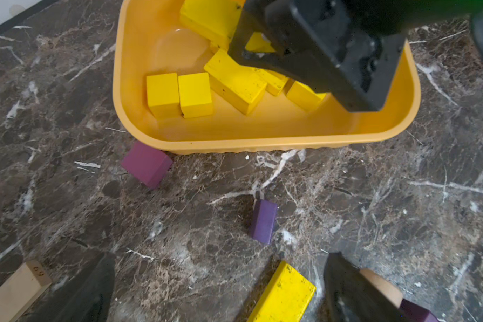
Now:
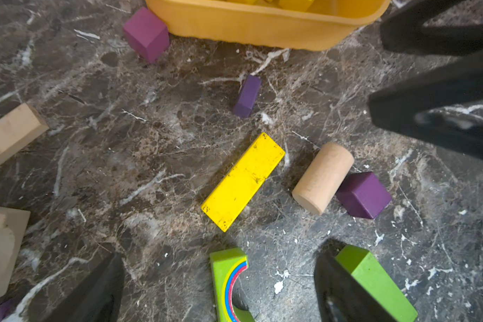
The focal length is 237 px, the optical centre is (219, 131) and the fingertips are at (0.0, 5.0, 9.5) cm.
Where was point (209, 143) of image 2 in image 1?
[225, 278]
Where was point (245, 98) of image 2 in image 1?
[262, 228]
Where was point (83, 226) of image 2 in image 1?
out of view
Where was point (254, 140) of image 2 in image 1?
[277, 271]
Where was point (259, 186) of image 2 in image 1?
out of view
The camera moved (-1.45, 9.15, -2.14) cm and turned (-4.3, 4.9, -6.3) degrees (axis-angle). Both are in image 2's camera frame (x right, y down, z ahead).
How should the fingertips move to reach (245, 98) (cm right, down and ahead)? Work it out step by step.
Match in image 1: (262, 228)
Lens distortion: small
Corrected for the turn = (262, 228) rotated by (4.3, -4.9, 6.3) degrees = (231, 210)
Parallax in y = 210 - 98 = 112 px
Pixels from centre = 210 - 131 = 79 px
Depth = (focal length · move down - pixels from centre · move ahead) / parallax = (237 · 9.15 - 79 · (-2.14)) / 112 = (2168.55 - (-169.06)) / 112 = 2337.61 / 112 = 20.9 cm
Right of the camera ≈ 2.3 cm
Down from the camera ≈ -2.7 cm
Offset = (right, down, depth) - fingertips = (2.3, -2.7, 20.9) - (0.0, 5.0, 9.5) = (2.3, -7.7, 11.4) cm
Between the fingers? no
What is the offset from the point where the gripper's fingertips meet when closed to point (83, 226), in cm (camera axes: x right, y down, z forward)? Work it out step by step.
Match in image 1: out of view, so can't triangulate
Estimated depth ≈ 20.4 cm
Right of the camera ≈ -11.7 cm
Down from the camera ≈ 7.8 cm
Offset = (right, down, depth) - fingertips = (-11.7, 7.8, 20.4) - (0.0, 5.0, 9.5) = (-11.7, 2.8, 10.9) cm
Between the fingers? no
